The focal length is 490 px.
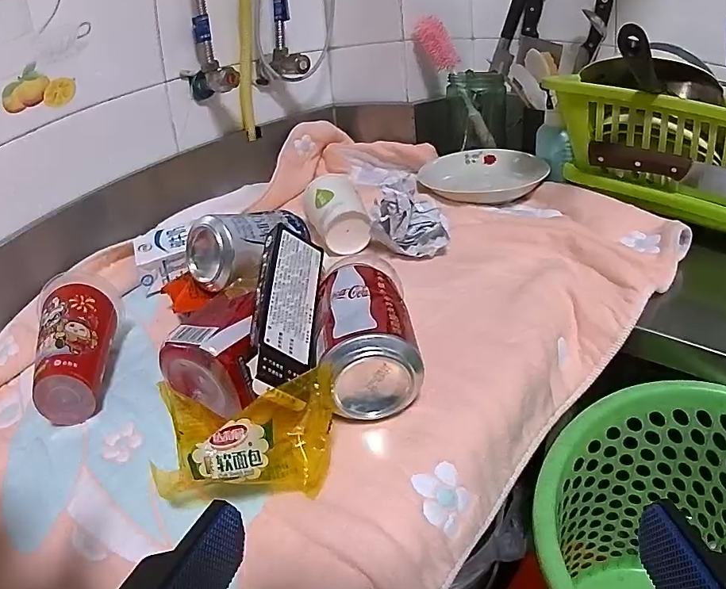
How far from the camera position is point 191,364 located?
29.6 centimetres

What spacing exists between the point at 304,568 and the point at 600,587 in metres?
0.379

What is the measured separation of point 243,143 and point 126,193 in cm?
19.9

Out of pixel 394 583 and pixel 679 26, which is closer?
pixel 394 583

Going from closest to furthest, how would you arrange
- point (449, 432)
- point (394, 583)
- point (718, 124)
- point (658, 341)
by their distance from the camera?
point (394, 583) < point (449, 432) < point (658, 341) < point (718, 124)

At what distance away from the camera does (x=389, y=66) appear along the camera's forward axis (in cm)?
75.6

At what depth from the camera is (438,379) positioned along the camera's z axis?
0.329 meters

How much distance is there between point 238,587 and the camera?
0.209 meters

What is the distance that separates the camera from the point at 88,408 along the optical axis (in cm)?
33.8

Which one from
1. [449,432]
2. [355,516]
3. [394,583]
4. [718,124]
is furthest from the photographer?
[718,124]

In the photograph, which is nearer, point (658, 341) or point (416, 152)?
point (658, 341)

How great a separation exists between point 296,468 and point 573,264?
33.1 cm

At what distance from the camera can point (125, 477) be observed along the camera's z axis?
28.6 cm

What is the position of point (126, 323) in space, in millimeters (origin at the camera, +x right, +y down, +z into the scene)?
(-250, 22, 472)

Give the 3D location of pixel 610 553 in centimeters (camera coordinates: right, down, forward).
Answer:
(25.4, 26.7, 40.8)

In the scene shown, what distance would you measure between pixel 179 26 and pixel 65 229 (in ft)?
1.027

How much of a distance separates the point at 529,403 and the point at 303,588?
0.200m

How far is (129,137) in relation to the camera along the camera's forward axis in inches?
22.89

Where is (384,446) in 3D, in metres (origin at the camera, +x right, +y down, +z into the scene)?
(0.012, 0.090, 0.281)

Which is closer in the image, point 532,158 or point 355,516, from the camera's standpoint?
point 355,516

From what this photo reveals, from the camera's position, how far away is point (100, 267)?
54.0 centimetres

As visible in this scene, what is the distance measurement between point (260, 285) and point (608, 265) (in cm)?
31.2

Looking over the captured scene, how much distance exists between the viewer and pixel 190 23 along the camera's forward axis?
0.593 metres
